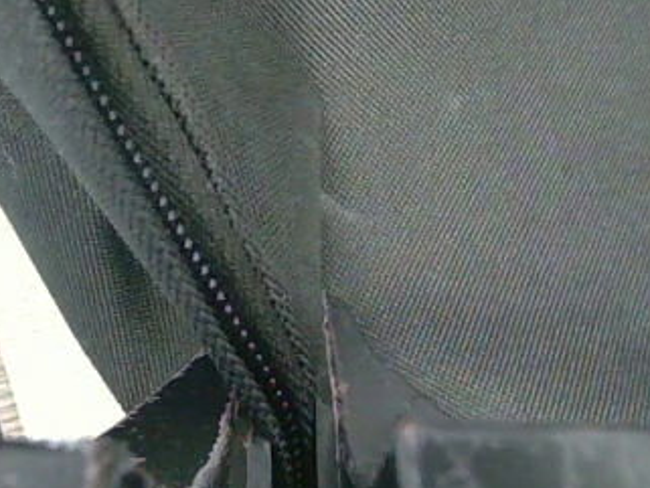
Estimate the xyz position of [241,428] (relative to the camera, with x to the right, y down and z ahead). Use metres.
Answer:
(-0.009, 0.020, 0.088)

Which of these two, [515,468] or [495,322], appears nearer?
[515,468]

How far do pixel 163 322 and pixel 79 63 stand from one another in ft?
0.190

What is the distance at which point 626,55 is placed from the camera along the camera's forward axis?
0.187 m

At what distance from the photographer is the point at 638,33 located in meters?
0.187

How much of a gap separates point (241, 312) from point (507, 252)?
9.8 cm

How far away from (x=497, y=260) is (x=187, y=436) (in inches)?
4.71

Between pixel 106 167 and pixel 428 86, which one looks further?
pixel 428 86

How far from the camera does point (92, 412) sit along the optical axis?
0.209 metres

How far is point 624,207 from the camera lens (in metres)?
0.191

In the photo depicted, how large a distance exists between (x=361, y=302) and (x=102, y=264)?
6.2 centimetres

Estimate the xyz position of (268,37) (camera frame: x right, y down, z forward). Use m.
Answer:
(-0.012, -0.043, 0.163)

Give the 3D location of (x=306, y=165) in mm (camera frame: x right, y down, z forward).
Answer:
(-4, -17, 172)

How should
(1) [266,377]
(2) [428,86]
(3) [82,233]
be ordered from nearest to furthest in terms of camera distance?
(1) [266,377] < (3) [82,233] < (2) [428,86]

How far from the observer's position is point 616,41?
187 mm

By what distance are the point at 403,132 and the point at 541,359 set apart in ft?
0.204

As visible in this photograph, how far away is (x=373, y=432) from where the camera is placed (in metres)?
0.083

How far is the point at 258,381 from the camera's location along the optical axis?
3.87 inches

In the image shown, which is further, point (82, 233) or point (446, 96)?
point (446, 96)

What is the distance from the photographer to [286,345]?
10.9 cm

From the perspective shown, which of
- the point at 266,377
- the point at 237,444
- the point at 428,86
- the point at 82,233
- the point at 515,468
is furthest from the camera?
the point at 428,86

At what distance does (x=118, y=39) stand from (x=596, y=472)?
0.087 meters

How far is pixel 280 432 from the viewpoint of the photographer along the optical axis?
0.100m
